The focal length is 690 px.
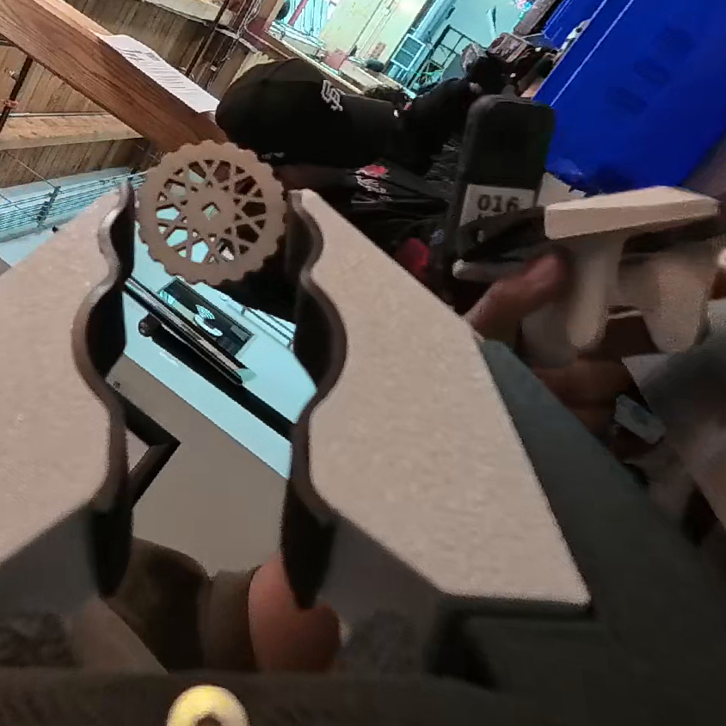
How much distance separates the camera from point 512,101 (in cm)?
37.8

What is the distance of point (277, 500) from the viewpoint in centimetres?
444.1

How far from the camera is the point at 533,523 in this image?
7.8cm

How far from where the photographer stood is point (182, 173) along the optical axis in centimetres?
14.6

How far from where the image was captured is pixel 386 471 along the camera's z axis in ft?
0.260

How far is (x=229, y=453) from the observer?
4400mm
